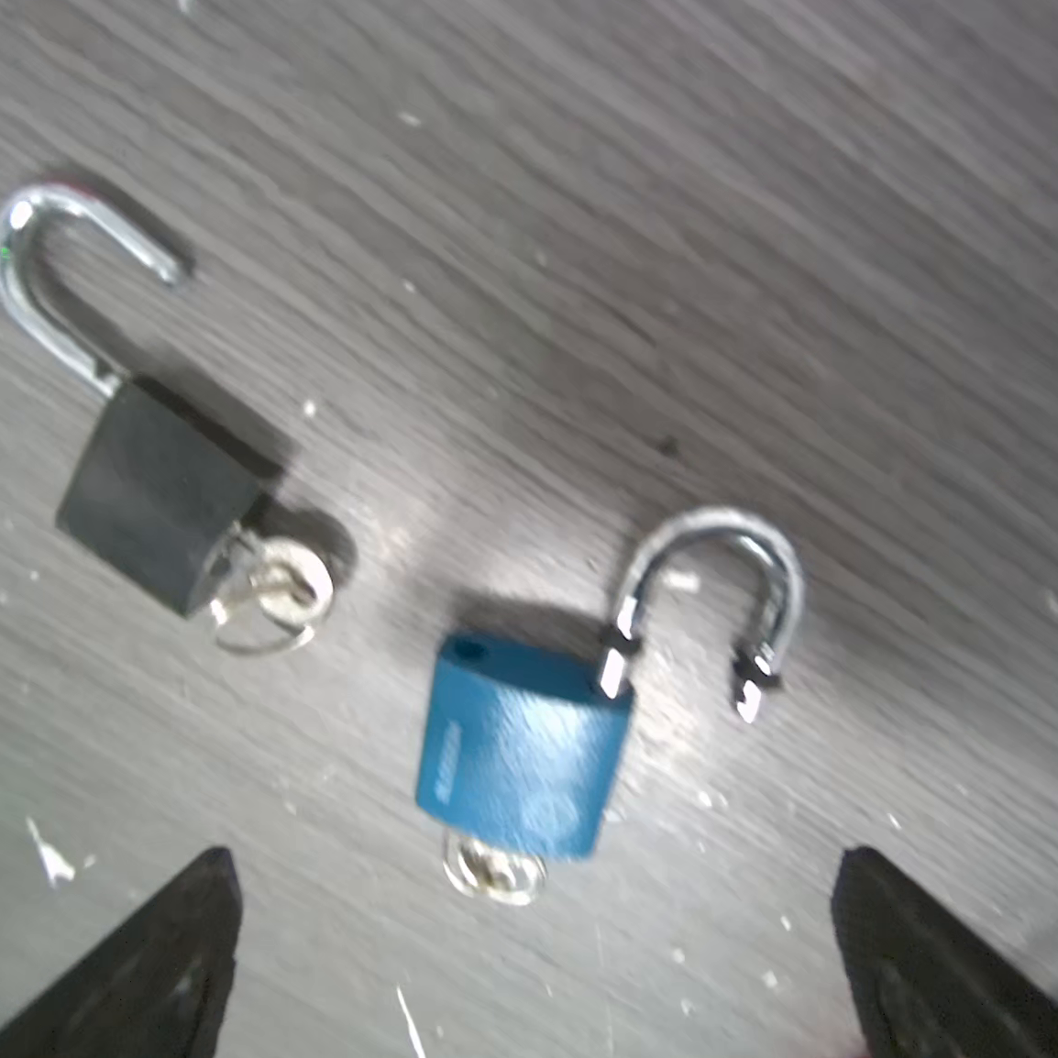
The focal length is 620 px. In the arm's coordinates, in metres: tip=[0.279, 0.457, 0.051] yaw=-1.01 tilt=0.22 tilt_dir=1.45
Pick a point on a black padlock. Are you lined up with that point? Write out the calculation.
Black padlock: at (163, 494)
Going straight down, the gripper lands at: (558, 779)
Error right in the image ≈ -0.068 m
Error up in the image ≈ 0.049 m
Image right, in the arm's axes = (cos(yaw), sin(yaw)) = (cos(-1.01), sin(-1.01)) = (0.532, -0.847)
Image up, in the arm's axes = (-sin(yaw), cos(yaw)) = (0.847, 0.532)
Move = error right · image right + error up · image up = -0.068 · (0.532, -0.847) + 0.049 · (0.847, 0.532) = (0.005, 0.084) m
Target = tip + move = (0.279, 0.457) + (0.005, 0.084) = (0.284, 0.541) m
Length of the move = √(0.005² + 0.084²) = 0.084 m
Lined up (within 0.02 m)? 0.084 ≥ 0.02, so no
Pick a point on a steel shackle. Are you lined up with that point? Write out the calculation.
Steel shackle: at (762, 647)
Going straight down, the gripper lands at: (558, 779)
Error right in the image ≈ 0.037 m
Error up in the image ≈ 0.021 m
Image right, in the arm's axes = (cos(yaw), sin(yaw)) = (cos(-1.01), sin(-1.01)) = (0.532, -0.847)
Image up, in the arm's axes = (-sin(yaw), cos(yaw)) = (0.847, 0.532)
Move = error right · image right + error up · image up = 0.037 · (0.532, -0.847) + 0.021 · (0.847, 0.532) = (0.037, -0.020) m
Target = tip + move = (0.279, 0.457) + (0.037, -0.020) = (0.316, 0.437) m
Length of the move = √(0.037² + (-0.020)²) = 0.042 m
Lined up (within 0.02 m)? 0.042 ≥ 0.02, so no
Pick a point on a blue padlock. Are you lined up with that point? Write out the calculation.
Blue padlock: at (530, 716)
Going straight down, the gripper lands at: (558, 779)
Error right in the image ≈ -0.005 m
Error up in the image ≈ 0.013 m
Image right, in the arm's axes = (cos(yaw), sin(yaw)) = (cos(-1.01), sin(-1.01)) = (0.532, -0.847)
Image up, in the arm's axes = (-sin(yaw), cos(yaw)) = (0.847, 0.532)
Move = error right · image right + error up · image up = -0.005 · (0.532, -0.847) + 0.013 · (0.847, 0.532) = (0.008, 0.011) m
Target = tip + move = (0.279, 0.457) + (0.008, 0.011) = (0.287, 0.468) m
Length of the move = √(0.008² + 0.011²) = 0.014 m
Lined up (within 0.02 m)? 0.014 < 0.02, so yes
